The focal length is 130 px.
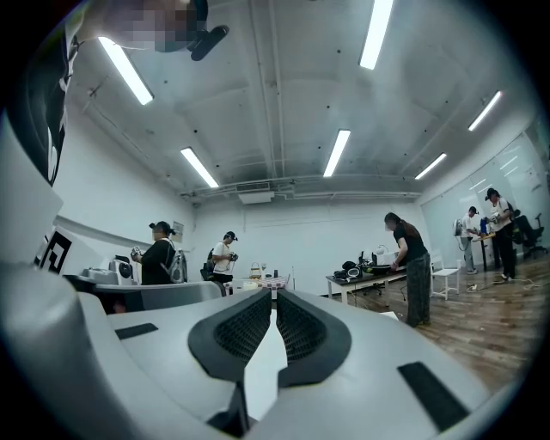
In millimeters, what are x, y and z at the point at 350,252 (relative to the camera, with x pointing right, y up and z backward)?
(2062, -823, -3214)

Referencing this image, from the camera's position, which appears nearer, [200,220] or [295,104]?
[295,104]

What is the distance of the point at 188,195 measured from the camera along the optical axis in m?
3.17

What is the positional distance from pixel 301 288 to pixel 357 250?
1.88 meters

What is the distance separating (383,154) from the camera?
9.100ft

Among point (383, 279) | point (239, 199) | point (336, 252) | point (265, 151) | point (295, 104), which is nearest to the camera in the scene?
point (383, 279)

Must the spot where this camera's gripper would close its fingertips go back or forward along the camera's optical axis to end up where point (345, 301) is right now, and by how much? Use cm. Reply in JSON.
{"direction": "forward", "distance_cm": 111.2}

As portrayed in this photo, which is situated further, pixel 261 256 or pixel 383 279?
pixel 261 256

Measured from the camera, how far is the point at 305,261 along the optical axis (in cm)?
324.7

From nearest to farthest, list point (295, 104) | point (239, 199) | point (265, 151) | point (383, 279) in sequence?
point (383, 279) < point (295, 104) < point (265, 151) < point (239, 199)

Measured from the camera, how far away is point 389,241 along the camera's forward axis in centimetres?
315.9

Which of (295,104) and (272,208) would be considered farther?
(272,208)

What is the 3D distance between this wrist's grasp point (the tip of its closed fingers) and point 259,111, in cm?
252.5

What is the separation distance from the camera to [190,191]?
9.492 feet

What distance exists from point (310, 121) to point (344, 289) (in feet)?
9.35

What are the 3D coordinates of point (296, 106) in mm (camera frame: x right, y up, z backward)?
(382, 2034, -1808)

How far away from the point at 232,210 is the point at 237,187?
93.4cm

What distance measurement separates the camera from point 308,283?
3.10m

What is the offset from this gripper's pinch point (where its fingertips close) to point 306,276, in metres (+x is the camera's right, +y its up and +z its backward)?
(0.812, -1.343, -3.039)

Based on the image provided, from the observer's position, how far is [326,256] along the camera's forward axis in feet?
10.63

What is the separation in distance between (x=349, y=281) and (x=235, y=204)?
3.48m

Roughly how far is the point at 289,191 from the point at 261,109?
1.93 m

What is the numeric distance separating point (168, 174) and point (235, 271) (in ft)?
9.37

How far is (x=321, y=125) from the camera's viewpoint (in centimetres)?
216.2

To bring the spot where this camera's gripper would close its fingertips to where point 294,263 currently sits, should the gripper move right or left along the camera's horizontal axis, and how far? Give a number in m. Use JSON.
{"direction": "right", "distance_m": 0.505}

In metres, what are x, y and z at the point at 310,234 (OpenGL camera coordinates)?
(0.965, -0.324, -3.433)

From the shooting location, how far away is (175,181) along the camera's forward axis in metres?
2.55
